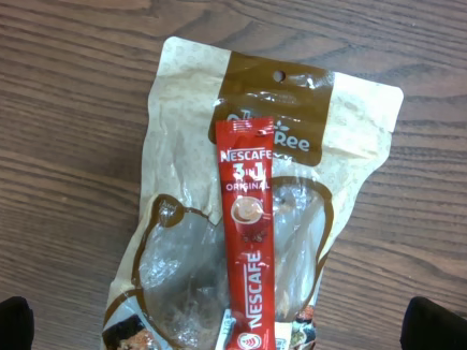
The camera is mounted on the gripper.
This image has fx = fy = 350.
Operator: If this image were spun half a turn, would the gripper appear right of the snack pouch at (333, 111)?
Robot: Yes
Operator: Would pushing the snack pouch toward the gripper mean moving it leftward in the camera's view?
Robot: Yes
